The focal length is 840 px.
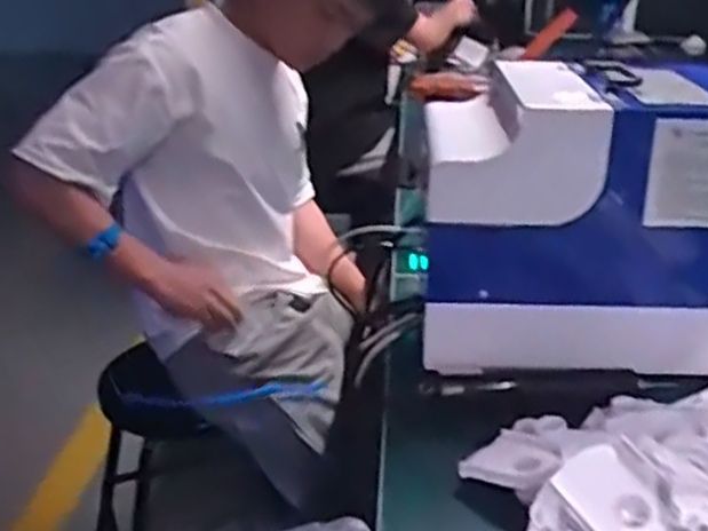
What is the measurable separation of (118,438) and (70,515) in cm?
36.6

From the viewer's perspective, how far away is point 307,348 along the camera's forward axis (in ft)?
4.115

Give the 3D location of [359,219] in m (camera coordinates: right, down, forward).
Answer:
(0.014, -0.110, 2.009)

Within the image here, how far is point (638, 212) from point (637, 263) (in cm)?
5.5

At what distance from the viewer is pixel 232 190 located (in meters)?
1.132

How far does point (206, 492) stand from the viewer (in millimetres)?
1611

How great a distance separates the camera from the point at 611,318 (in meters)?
0.809

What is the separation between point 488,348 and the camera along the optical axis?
2.675 ft

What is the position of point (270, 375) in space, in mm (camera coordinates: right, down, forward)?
(-121, 160, 1231)

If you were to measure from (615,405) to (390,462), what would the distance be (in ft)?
0.709

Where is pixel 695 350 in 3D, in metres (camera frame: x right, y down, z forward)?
(0.332, 0.083, 0.804)

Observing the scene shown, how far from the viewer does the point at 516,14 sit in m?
2.615

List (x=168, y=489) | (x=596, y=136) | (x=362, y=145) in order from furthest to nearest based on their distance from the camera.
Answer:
(x=362, y=145)
(x=168, y=489)
(x=596, y=136)

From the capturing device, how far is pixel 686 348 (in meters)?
0.804

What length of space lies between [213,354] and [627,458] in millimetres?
751

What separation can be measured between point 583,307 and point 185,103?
1.794ft

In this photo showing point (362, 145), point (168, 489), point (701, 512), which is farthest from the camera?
point (362, 145)

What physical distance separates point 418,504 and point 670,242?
0.338m

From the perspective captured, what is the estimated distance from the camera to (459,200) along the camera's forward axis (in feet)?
2.487

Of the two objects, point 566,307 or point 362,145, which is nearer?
point 566,307

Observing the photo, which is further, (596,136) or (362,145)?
(362,145)

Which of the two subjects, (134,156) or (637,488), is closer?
(637,488)

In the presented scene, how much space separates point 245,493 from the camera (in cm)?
161.6
